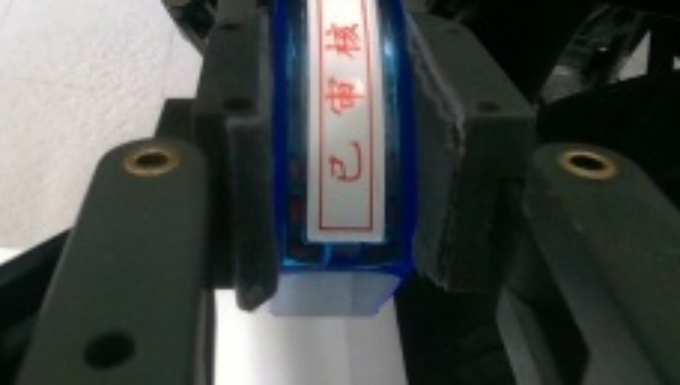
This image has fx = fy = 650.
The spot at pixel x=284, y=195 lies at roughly 0.104 m from the camera.
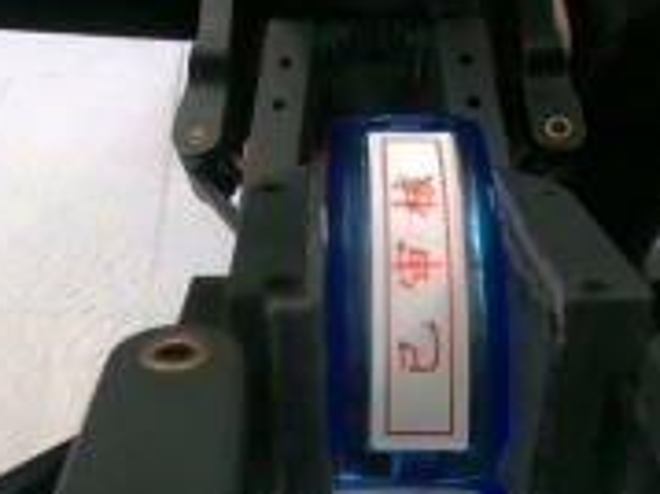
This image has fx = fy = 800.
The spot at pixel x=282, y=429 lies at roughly 0.084 m from the camera.
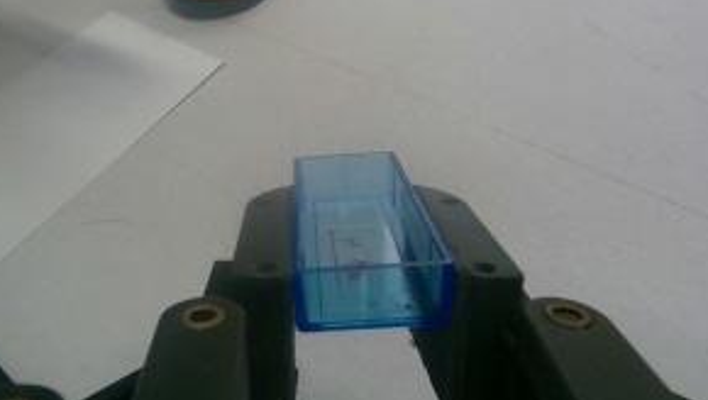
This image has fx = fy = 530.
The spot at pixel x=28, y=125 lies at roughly 0.262 m from the camera.
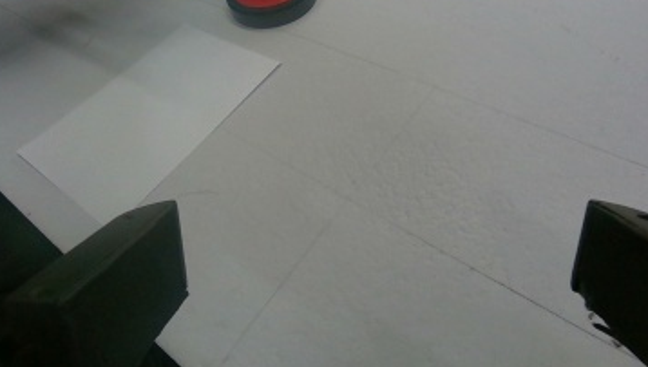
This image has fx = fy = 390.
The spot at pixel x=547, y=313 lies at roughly 0.158 m from the camera.
